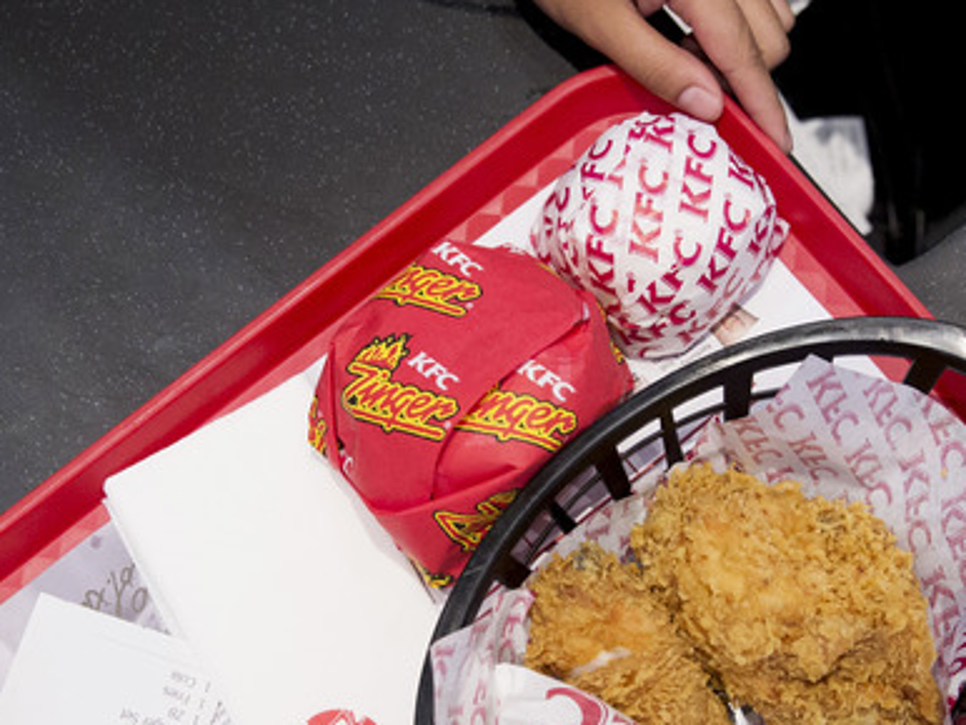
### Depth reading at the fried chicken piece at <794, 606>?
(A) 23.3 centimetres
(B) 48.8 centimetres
B

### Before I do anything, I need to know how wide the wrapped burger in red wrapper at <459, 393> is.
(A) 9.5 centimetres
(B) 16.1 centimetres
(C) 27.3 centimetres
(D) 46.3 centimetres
A

